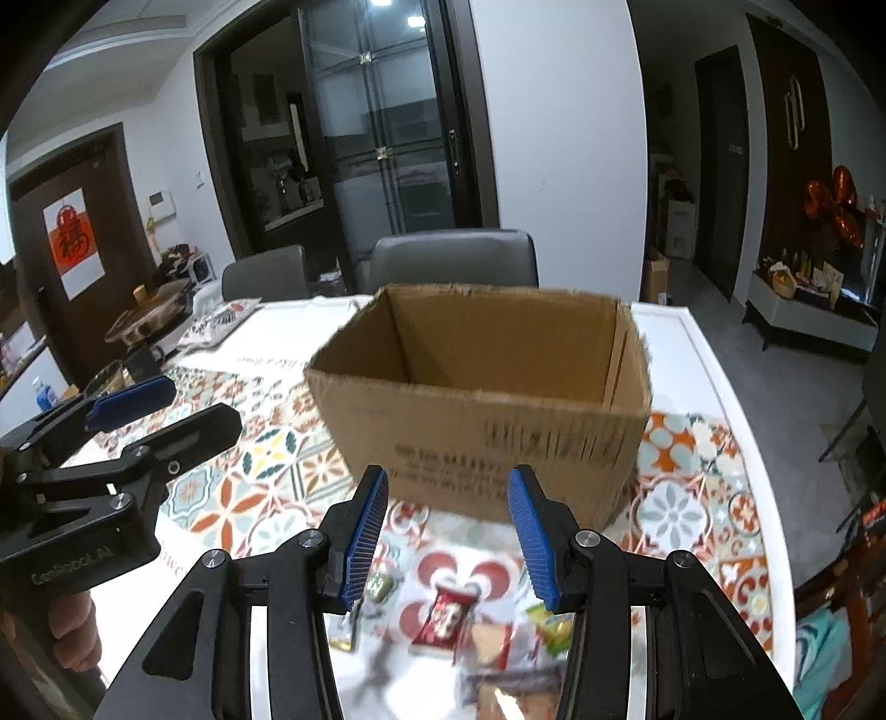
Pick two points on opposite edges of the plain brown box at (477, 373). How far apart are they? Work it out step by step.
True size ≈ 20.1 cm
Edges: (469, 515), (483, 287)
Size in the image = √((483 − 469)² + (515 − 287)²) = 228 px
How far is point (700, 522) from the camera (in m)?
0.234
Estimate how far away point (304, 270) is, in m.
0.870
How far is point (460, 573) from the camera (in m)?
0.249
